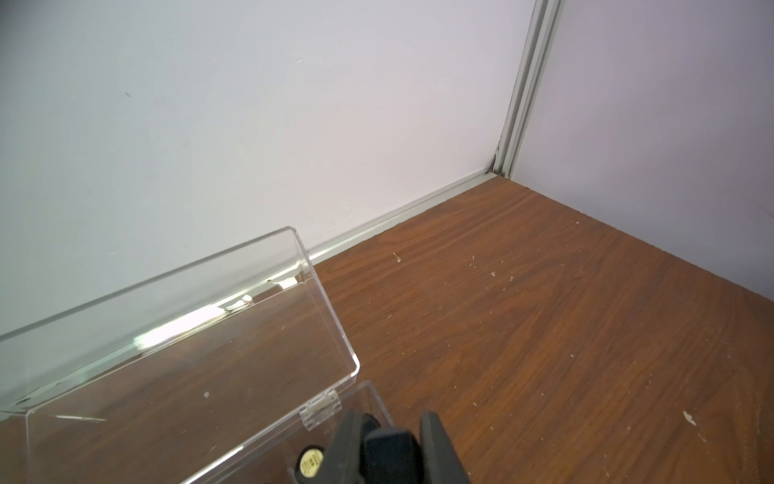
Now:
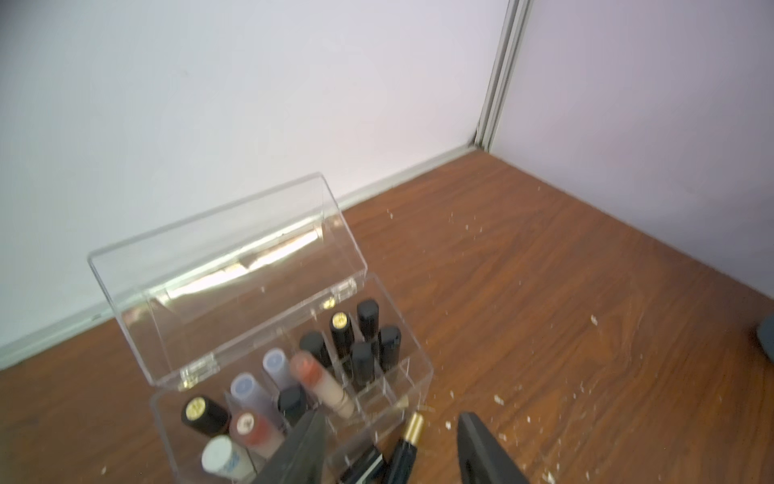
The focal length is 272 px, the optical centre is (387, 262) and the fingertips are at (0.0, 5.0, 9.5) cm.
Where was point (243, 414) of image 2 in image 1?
out of view
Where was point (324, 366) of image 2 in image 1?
out of view
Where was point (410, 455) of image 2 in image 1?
out of view
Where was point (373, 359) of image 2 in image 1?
out of view
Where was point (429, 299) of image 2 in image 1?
[450, 381]
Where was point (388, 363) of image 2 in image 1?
out of view
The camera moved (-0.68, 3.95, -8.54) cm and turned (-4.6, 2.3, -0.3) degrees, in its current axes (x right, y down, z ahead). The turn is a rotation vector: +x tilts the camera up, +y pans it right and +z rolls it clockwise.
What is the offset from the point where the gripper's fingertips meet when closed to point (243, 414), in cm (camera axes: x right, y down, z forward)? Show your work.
Same point in image 1: out of view, so can't triangulate
Depth by eye ≈ 18.1 cm
Right of the camera ≈ -9.6 cm
Down from the camera ≈ 9.4 cm
Offset = (right, down, depth) − fingertips = (-9.6, 9.4, 18.1) − (0.0, 5.0, 9.5) = (-9.6, 4.4, 8.6) cm
If I closed now, would that point be between the fingertips? no
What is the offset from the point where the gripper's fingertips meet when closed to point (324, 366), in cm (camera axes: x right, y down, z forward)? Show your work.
Same point in image 1: out of view, so can't triangulate
Depth by eye ≈ 23.2 cm
Right of the camera ≈ -5.4 cm
Down from the camera ≈ 8.2 cm
Offset = (right, down, depth) − fingertips = (-5.4, 8.2, 23.2) − (0.0, 5.0, 9.5) = (-5.4, 3.2, 13.7) cm
If I closed now, would that point be between the fingertips? no
